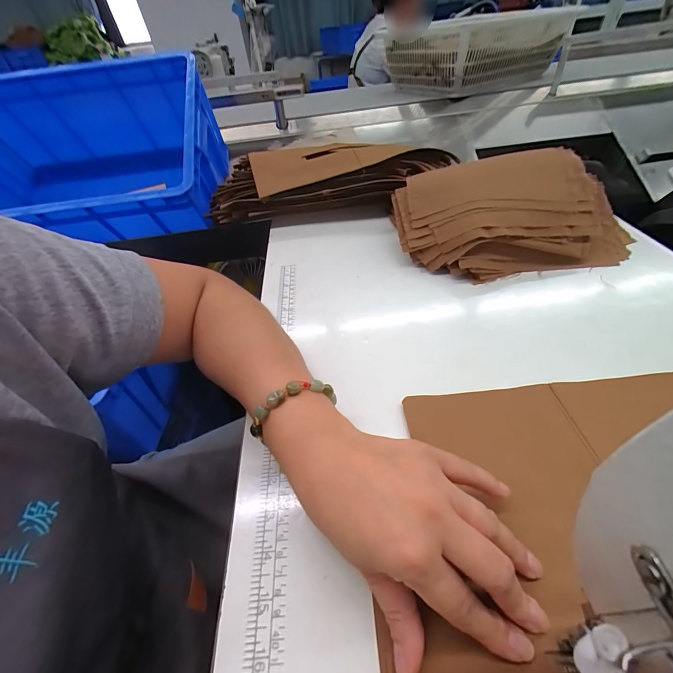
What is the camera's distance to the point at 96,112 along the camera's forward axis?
0.66m

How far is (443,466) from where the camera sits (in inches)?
7.80

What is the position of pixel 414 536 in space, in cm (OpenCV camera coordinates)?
(4.0, 10.2, 15.7)

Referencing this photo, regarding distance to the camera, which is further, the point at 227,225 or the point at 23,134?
the point at 23,134

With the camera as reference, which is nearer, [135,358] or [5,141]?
[135,358]

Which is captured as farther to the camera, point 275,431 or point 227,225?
point 227,225

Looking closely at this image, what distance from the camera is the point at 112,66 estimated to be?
60.4cm

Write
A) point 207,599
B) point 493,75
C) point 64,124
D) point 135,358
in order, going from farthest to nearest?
point 493,75, point 64,124, point 207,599, point 135,358

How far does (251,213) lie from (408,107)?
22.23 inches

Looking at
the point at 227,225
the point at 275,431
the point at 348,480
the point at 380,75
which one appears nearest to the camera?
the point at 348,480

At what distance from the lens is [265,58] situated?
135.6 centimetres

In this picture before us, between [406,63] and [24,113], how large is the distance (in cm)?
91.7

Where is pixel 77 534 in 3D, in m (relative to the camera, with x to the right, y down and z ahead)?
(-0.167, 0.128, 0.199)

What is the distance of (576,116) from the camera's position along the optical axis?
764 millimetres

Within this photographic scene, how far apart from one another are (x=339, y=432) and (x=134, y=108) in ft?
2.77

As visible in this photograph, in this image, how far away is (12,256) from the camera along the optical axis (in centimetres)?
18.6

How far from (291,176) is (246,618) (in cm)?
54.6

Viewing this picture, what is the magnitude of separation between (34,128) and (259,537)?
3.073 ft

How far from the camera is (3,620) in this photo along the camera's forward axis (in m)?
0.16

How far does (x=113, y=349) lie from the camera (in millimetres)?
241

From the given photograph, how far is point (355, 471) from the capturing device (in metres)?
0.19

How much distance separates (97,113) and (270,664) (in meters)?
0.95

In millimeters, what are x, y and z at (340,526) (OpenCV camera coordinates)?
(2, 107, 174)
